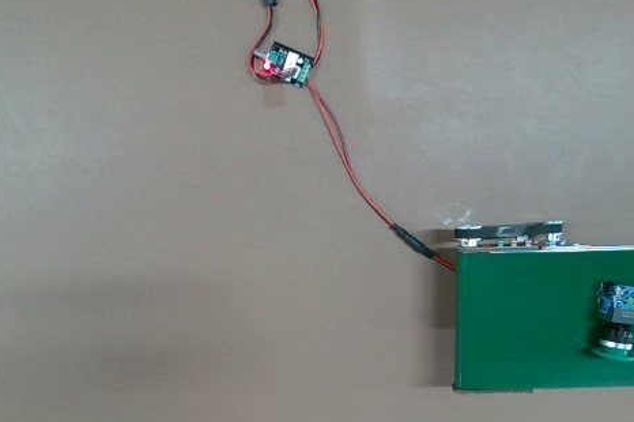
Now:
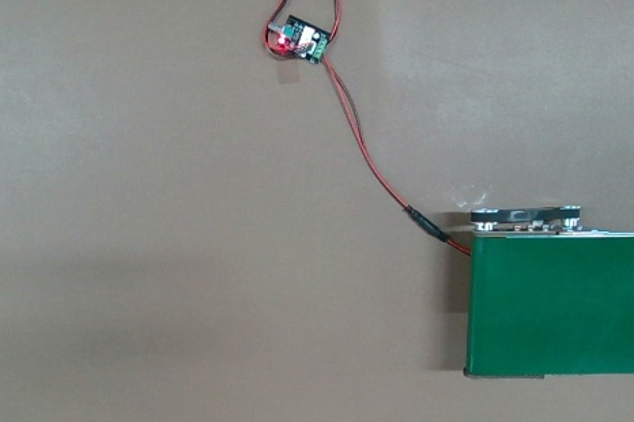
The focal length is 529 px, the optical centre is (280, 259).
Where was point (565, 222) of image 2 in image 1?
[548, 237]
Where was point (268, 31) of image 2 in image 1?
[254, 58]
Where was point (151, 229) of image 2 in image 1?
[143, 250]
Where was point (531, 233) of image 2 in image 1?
[514, 248]
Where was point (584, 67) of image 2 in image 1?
[562, 86]
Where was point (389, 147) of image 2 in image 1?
[374, 167]
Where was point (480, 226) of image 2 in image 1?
[464, 242]
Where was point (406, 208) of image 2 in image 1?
[392, 226]
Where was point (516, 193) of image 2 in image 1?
[499, 210]
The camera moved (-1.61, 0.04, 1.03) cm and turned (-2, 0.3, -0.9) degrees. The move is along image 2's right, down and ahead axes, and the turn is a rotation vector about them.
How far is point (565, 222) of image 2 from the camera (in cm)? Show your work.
In image 1: (548, 237)
Lens distortion: small
Without the rotation = (548, 237) rotated by (2, -0.3, 0.9) degrees = (545, 223)
Shift in x = 545 - 565 = -20 px
Pixels from centre = 545 - 280 = 265 px
Depth = (focal length × move right - pixels from centre × move ahead) / shift = (529 × (-1.61) - 265 × 1.03) / (-20) = (-851.69 - 272.95) / (-20) = -1124.64 / (-20) = 56.2 cm
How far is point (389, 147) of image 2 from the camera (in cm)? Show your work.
In image 1: (374, 167)
Lens distortion: small
Without the rotation = (374, 167) rotated by (2, -0.3, 0.9) degrees = (373, 149)
Shift in x = 373 - 389 = -16 px
Pixels from centre = 373 - 280 = 93 px
Depth = (focal length × move right - pixels from centre × move ahead) / shift = (529 × (-1.61) - 93 × 1.03) / (-16) = (-851.69 - 95.79) / (-16) = -947.48 / (-16) = 59.2 cm
